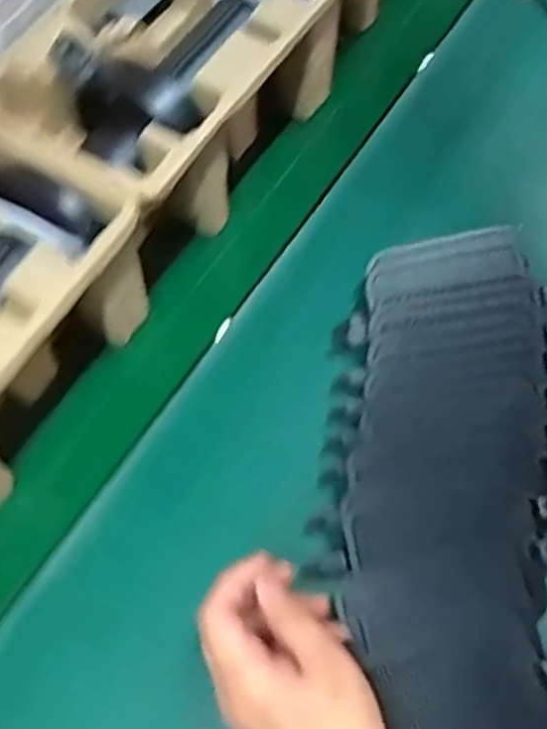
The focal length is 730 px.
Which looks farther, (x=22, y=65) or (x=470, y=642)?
(x=22, y=65)

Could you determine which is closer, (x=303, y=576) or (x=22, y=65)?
(x=303, y=576)

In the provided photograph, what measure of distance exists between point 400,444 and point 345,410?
1.90 inches

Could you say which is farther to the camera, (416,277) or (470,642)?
(416,277)

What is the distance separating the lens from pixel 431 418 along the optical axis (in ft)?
1.327

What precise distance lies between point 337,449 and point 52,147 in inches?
9.27

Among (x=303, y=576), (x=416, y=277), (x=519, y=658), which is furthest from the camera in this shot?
(x=416, y=277)

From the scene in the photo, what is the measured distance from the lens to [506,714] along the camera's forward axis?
354mm

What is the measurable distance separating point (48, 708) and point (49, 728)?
11 millimetres

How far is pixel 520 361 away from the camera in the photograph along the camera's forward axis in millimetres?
419

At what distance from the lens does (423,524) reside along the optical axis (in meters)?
0.388

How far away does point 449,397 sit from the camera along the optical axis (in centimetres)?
40.8

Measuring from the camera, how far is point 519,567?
0.381m

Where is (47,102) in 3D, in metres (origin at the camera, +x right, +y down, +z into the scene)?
(-0.139, -0.160, 0.463)

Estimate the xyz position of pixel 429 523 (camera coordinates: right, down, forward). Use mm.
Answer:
(84, 86, 388)

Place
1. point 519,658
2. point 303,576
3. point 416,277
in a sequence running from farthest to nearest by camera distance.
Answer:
point 416,277, point 303,576, point 519,658

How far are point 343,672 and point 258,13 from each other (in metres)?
0.388

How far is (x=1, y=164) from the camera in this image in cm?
41.8

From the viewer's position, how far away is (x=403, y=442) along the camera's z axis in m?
0.399

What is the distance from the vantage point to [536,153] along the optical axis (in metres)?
0.490

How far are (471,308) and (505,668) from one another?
0.657 feet

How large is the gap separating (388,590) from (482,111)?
1.036ft

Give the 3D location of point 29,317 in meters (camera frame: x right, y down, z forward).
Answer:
(-0.124, -0.023, 0.378)
